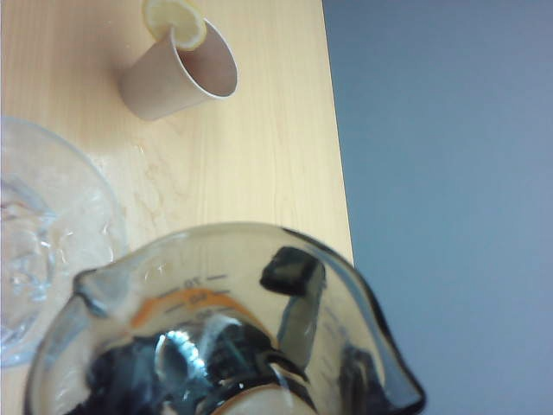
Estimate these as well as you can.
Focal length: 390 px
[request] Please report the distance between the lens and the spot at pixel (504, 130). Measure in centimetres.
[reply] 58.1
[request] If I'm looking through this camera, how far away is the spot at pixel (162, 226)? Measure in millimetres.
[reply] 378
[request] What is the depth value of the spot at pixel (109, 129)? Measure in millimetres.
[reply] 354
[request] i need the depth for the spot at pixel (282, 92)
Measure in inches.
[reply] 24.0
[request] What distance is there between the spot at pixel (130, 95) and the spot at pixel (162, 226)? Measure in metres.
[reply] 0.125
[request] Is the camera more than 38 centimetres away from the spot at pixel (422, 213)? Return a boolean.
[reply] true
